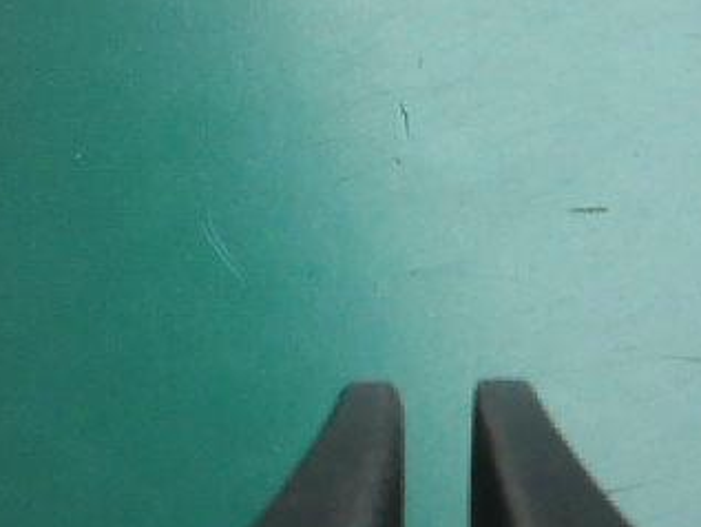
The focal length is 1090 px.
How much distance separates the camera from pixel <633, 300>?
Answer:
0.236 m
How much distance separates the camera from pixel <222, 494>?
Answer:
0.239 m
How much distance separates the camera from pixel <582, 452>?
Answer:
0.227 m
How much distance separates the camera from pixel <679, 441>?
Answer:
0.225 m
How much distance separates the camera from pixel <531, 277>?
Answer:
0.243 m
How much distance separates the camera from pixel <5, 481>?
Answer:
0.248 m
